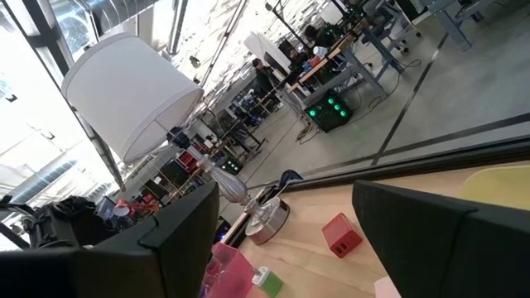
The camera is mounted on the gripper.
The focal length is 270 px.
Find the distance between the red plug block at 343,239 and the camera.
39.4 cm
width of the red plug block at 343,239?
4.6 cm
